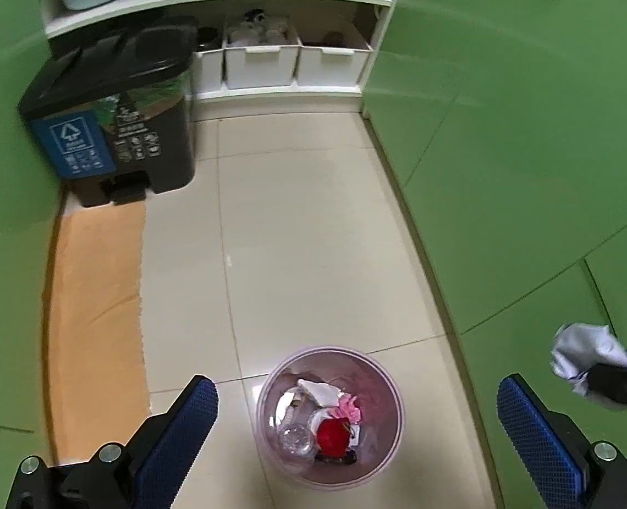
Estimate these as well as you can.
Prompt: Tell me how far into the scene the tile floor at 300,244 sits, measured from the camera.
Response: about 78.9 centimeters

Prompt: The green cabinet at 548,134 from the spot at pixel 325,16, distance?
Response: about 94.0 centimeters

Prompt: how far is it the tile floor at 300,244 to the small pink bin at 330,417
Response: about 39.5 centimeters

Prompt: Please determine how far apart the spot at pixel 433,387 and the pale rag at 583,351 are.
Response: about 58.1 centimeters

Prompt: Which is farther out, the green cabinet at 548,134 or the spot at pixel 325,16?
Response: the spot at pixel 325,16

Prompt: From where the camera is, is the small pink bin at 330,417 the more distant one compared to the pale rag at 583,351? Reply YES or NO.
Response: YES

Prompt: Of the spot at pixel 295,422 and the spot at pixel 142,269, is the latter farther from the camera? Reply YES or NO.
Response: YES

